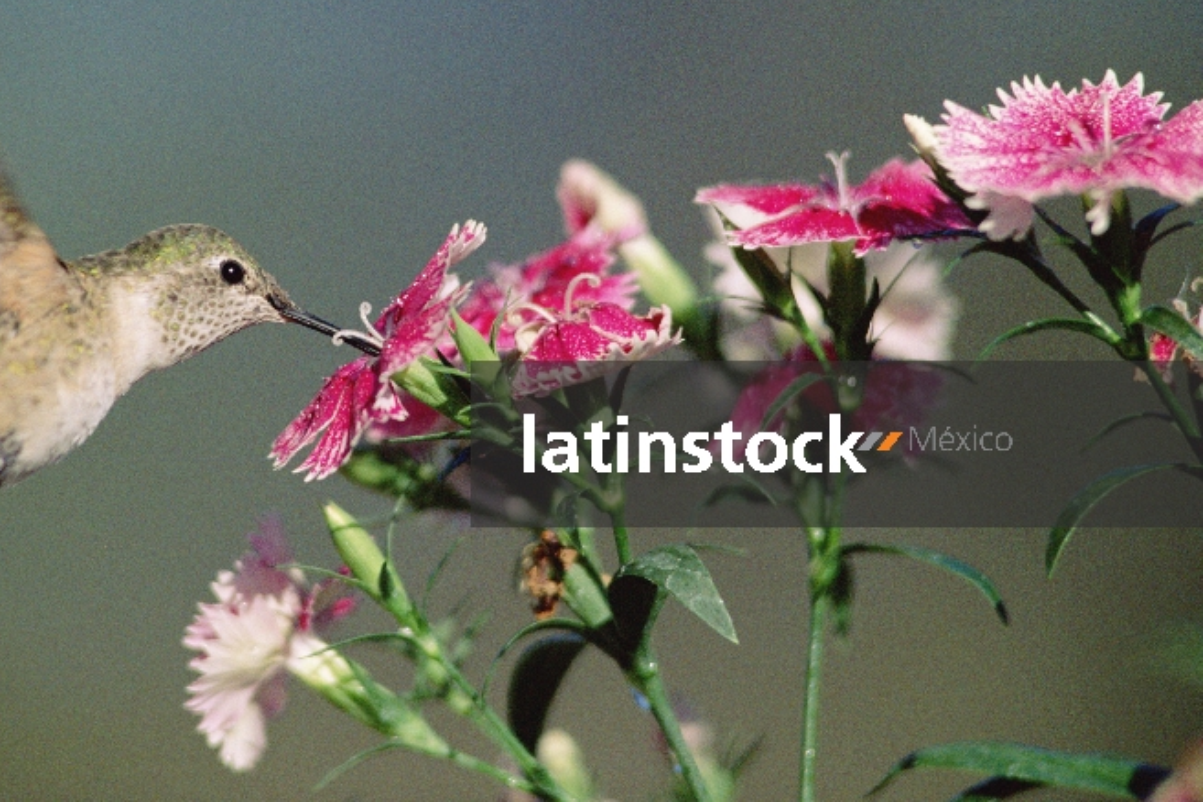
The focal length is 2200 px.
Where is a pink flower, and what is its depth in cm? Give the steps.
Position in the image: (839, 209)
Opposite edges: (696, 202), (956, 205)
Span in the image = √((956 - 696)² + (205 - 202)²) = 260 px
True span ≈ 2.7 cm
Distance from the camera = focal length × true span / span in the image = 2200 × 2.7 / 260 = 22.8 cm
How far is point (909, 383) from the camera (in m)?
0.242
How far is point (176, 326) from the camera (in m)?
0.279
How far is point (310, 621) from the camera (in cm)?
23.9
